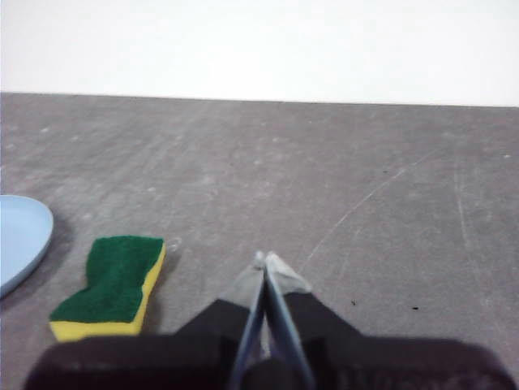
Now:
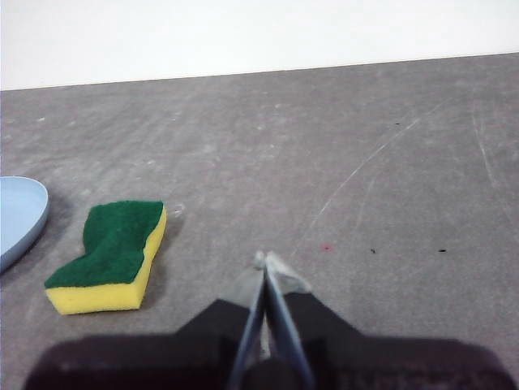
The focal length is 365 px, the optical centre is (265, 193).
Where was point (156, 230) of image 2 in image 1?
[154, 267]
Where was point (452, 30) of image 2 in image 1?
[444, 80]
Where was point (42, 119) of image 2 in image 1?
[45, 129]
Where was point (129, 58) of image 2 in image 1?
[134, 75]
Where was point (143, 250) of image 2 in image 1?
[141, 287]
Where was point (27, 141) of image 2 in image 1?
[29, 154]
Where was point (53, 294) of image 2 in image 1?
[57, 327]
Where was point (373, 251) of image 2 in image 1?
[353, 303]
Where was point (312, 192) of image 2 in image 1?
[302, 237]
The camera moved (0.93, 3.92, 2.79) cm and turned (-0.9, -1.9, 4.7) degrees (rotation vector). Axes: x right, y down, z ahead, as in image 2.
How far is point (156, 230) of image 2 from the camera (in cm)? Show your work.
Match in image 1: (154, 267)
Lens distortion: small
With the camera's turn undone = (154, 267) rotated by (0.9, 1.9, -4.7) degrees = (174, 269)
Shift in y = 269 − 230 = 39 px
Pixels from centre = 269 − 193 = 76 px
Depth = (focal length × move down − pixels from centre × move ahead) / shift = (365 × 3.92 − 76 × 2.79) / 39 = (1430.8 − 212.04) / 39 = 1218.76 / 39 = 31.3 cm
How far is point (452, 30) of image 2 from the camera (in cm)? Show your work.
Match in image 1: (444, 80)
Lens distortion: small
With the camera's turn undone = (444, 80) rotated by (0.9, 1.9, -4.7) degrees = (450, 57)
Shift in y = 57 − 30 = 27 px
Pixels from centre = 57 − 193 = -136 px
Depth = (focal length × move down − pixels from centre × move ahead) / shift = (365 × 3.92 − (-136) × 2.79) / 27 = (1430.8 − (-379.44)) / 27 = 1810.24 / 27 = 67.0 cm
